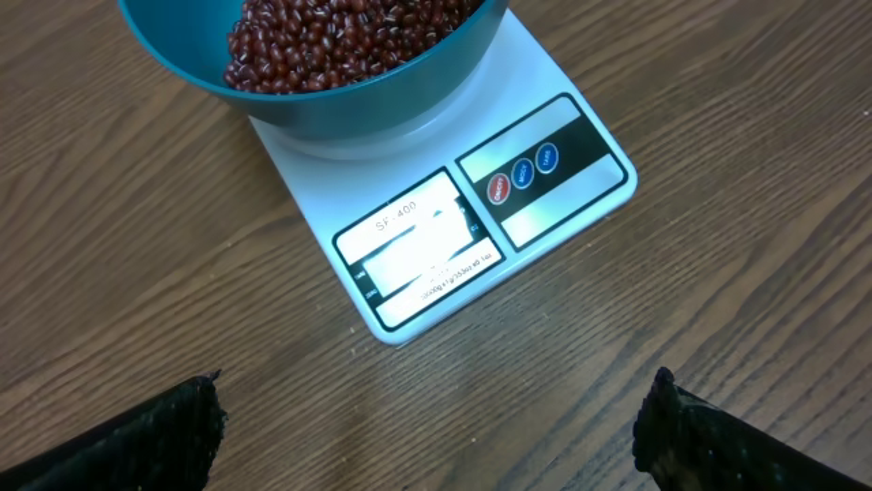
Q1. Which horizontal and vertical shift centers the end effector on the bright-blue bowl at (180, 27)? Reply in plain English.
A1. To aim the arm at the bright-blue bowl at (180, 27), jog it 11.2 centimeters to the left and 7.4 centimeters up.

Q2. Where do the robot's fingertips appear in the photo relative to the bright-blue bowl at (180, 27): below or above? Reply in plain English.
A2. The robot's fingertips appear below the bright-blue bowl at (180, 27) in the photo.

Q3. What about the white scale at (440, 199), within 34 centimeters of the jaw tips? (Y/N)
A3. Y.

